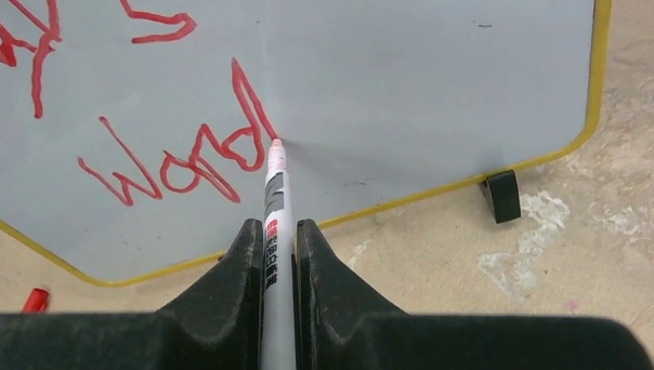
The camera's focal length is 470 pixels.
point column 560, row 145 distance from viewpoint ... 23.5 cm.
further back: point column 381, row 70 or point column 460, row 264 ... Point column 460, row 264.
point column 558, row 45 or point column 177, row 268 farther away ... Point column 177, row 268.
